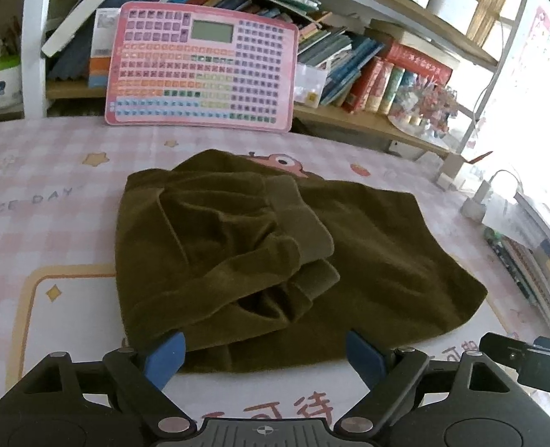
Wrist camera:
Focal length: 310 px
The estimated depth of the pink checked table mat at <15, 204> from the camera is 245 millimetres.
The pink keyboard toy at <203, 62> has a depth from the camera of 449 millimetres.
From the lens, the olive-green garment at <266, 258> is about 208 millimetres away.
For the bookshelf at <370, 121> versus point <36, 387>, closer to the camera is point <36, 387>.
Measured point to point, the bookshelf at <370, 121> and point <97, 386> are 703 millimetres apart.
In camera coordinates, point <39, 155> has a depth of 319 millimetres.
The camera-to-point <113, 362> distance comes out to 79 millimetres.
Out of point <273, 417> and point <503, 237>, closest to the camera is point <273, 417>.
